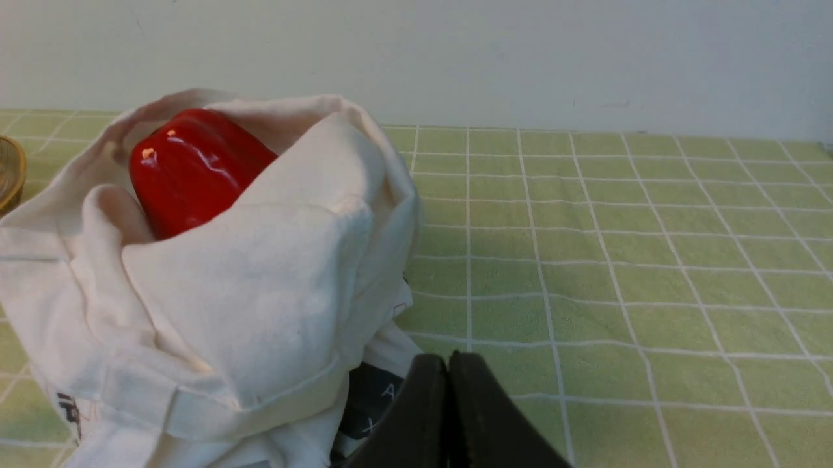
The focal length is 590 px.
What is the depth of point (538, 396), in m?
0.311
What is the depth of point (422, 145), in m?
0.552
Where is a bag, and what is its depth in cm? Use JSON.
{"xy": [198, 333], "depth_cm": 20.1}
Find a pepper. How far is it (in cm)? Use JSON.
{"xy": [200, 158], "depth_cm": 30.5}
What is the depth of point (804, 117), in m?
0.553
